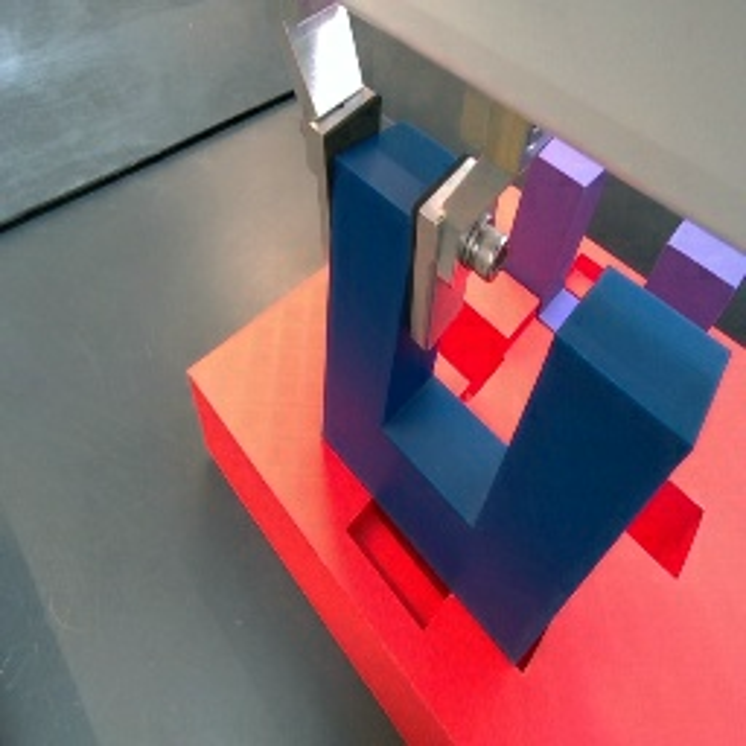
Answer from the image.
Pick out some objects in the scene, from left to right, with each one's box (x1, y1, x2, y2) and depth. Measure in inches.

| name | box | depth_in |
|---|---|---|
| red board with slots | [189, 274, 746, 746] | 6.5 |
| purple block | [504, 140, 603, 306] | 8.8 |
| purple block | [539, 288, 580, 332] | 10.7 |
| purple block | [647, 221, 746, 329] | 7.6 |

